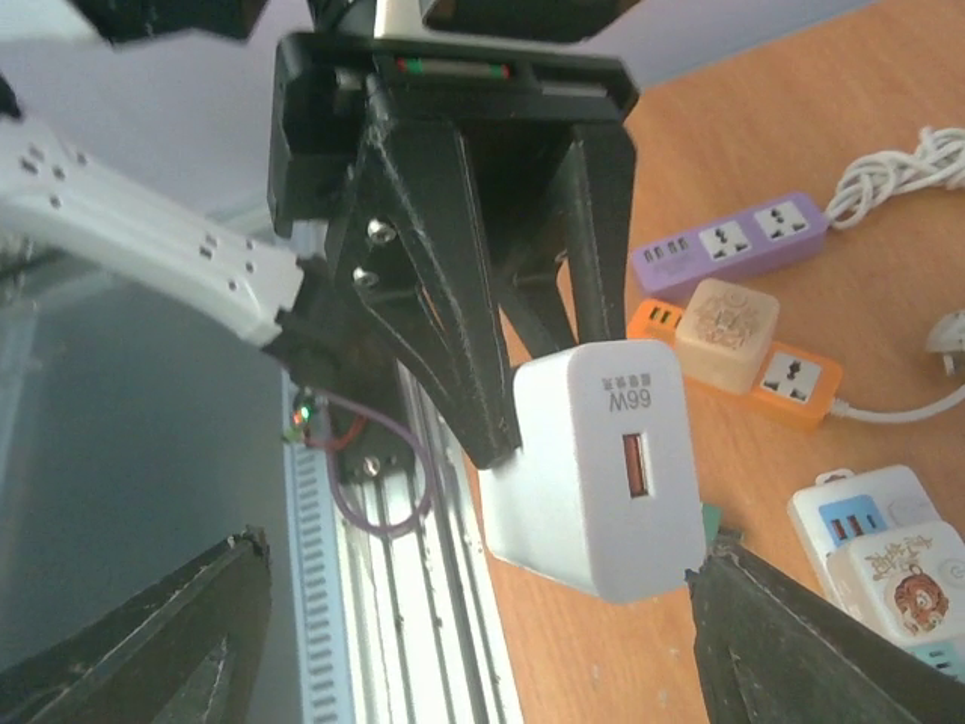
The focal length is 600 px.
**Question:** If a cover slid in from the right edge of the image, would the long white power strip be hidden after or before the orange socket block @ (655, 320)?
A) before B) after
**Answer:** A) before

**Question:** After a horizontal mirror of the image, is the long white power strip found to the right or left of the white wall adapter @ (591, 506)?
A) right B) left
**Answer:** B) left

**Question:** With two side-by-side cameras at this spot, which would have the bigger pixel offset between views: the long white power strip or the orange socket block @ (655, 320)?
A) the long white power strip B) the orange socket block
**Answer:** A) the long white power strip

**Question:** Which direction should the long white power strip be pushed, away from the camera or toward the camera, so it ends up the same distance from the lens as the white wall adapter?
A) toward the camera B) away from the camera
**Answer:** A) toward the camera

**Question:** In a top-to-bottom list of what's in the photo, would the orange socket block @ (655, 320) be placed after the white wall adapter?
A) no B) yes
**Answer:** A) no

